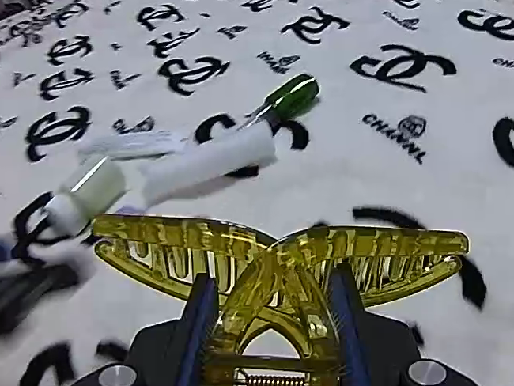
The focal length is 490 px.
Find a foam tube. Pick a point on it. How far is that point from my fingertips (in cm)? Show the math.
Where the fingertips would meet: at (277, 300), depth ≈ 12.9 cm
Foam tube: at (240, 148), depth ≈ 39.0 cm
Ahead = object depth − fingertip depth = 39.0 − 12.9 = 26.1 cm
Right of the fingertips ≈ -2.8 cm
Down from the fingertips ≈ -5.1 cm
Distance = √(ahead² + right² + down²) = √(26.1² + (-2.8)² + (-5.1)²) = 26.7 cm
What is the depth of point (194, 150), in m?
0.394
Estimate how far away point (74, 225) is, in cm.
36.9
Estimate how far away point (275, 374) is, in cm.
10.4
